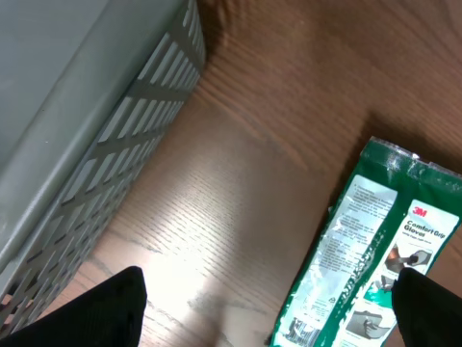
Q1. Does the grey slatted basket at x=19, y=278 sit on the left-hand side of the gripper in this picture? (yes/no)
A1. Yes

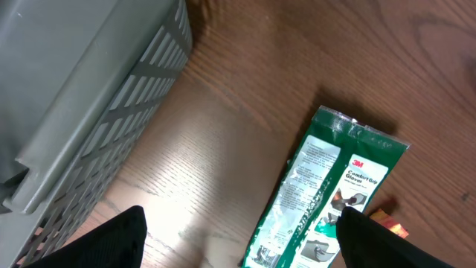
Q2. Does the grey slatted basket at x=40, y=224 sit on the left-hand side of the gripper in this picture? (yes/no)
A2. Yes

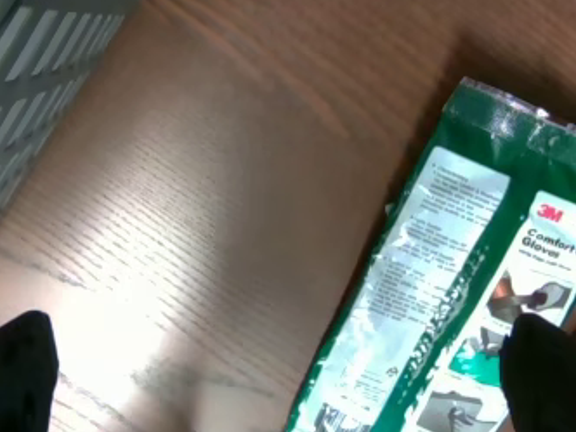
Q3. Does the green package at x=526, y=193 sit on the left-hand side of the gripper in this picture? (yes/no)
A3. No

